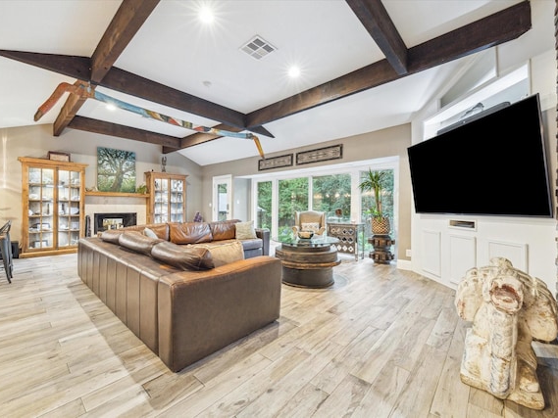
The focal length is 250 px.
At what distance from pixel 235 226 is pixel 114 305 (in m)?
3.03

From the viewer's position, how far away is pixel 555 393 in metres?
1.59

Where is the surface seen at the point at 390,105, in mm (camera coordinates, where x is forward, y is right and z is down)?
(4065, 1756, -1642)

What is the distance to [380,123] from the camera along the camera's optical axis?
4598mm

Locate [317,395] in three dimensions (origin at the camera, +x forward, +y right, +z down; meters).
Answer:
(1.51, 0.22, 1.12)

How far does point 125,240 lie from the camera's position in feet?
8.38

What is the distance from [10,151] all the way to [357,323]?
732 centimetres

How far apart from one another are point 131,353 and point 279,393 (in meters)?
1.18

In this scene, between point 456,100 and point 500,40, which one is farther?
point 456,100

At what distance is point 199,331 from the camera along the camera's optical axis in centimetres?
176

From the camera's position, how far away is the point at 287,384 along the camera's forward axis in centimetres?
160

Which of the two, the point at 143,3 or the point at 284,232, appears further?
the point at 284,232

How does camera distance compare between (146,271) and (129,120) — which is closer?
(146,271)

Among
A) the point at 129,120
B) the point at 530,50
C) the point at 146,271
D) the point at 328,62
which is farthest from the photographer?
the point at 129,120

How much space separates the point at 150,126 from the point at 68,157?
6.48ft

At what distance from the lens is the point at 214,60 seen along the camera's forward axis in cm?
304

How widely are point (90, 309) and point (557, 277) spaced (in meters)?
4.40

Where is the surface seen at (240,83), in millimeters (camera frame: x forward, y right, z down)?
(3661, -566, -1828)

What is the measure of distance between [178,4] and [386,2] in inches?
70.8

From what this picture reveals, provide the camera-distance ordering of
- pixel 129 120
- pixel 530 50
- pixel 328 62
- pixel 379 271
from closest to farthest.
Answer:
pixel 530 50 → pixel 328 62 → pixel 379 271 → pixel 129 120

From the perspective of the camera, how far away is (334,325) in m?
2.40

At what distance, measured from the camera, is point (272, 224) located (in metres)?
7.44

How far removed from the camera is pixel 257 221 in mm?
8041
